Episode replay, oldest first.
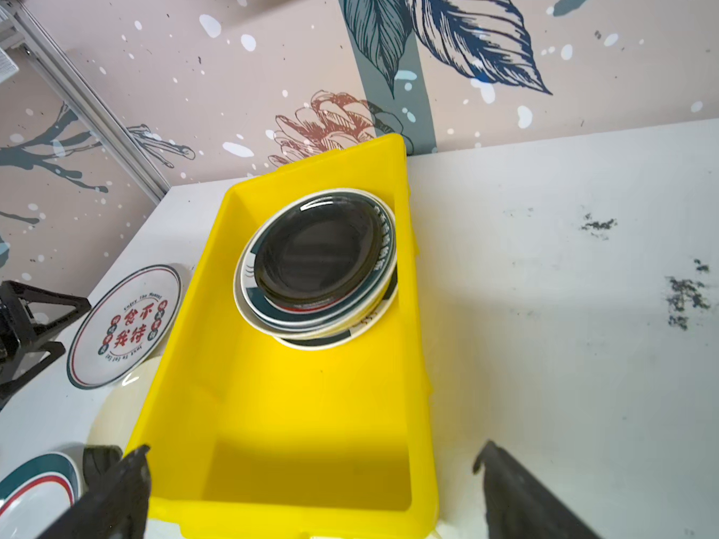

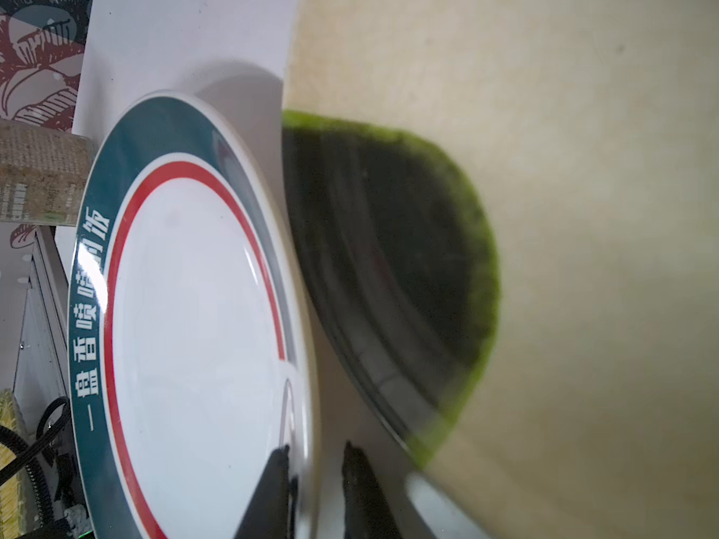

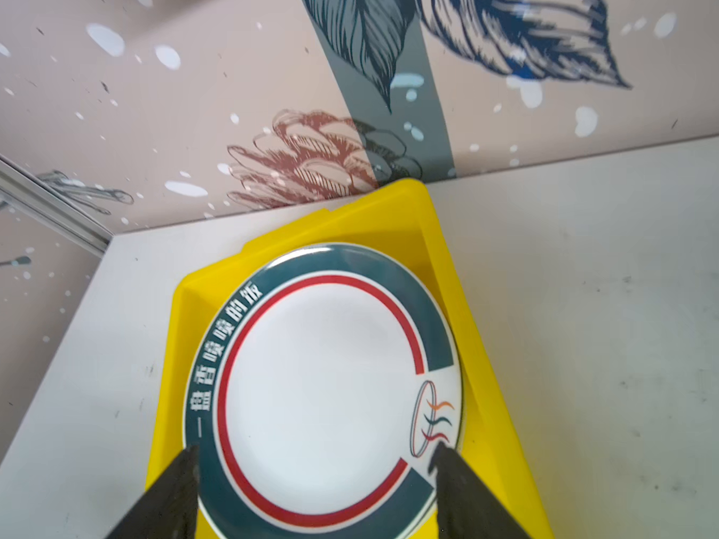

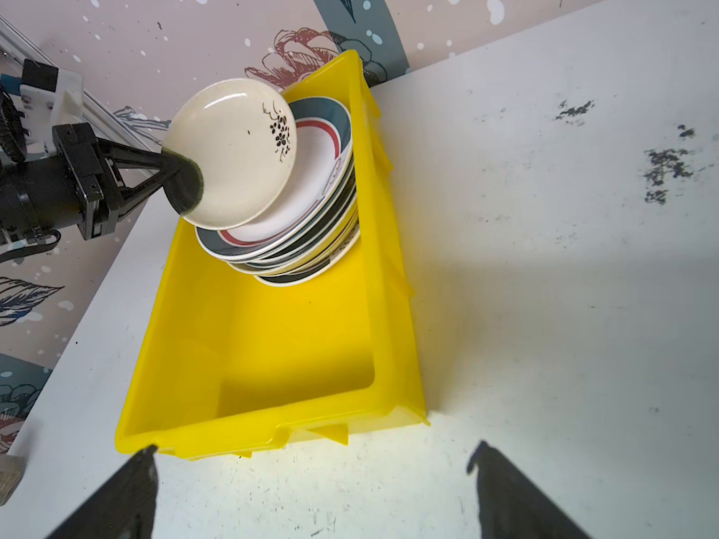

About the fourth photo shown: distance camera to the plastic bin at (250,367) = 36.8 cm
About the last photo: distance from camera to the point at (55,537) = 5.9 cm
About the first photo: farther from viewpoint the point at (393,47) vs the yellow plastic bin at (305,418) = The point at (393,47)
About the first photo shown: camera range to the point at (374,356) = 36.7 cm
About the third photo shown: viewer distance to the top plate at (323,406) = 25.6 cm
